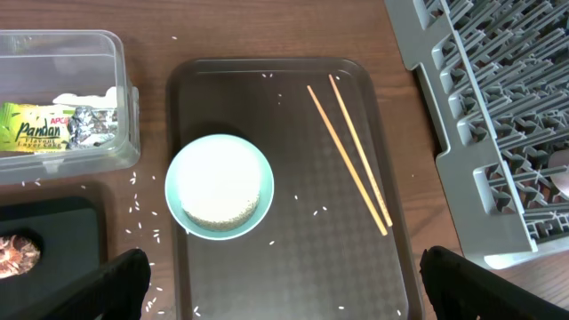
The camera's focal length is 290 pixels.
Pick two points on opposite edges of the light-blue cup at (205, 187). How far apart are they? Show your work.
Actual size ≈ 12.0 cm
Edge pixels: (164, 187), (274, 187)
Size in pixels = 274 - 164 = 110 px
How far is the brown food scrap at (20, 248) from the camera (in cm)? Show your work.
Actual size ≈ 3.8 cm
Edge pixels: (20, 235), (20, 274)
Size in pixels = 274 - 235 = 39 px
Depth = focal length × actual size / size in pixels = 290 × 3.8 / 39 = 28.3 cm
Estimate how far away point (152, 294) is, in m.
0.325
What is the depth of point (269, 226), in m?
0.369
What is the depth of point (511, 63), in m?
0.513
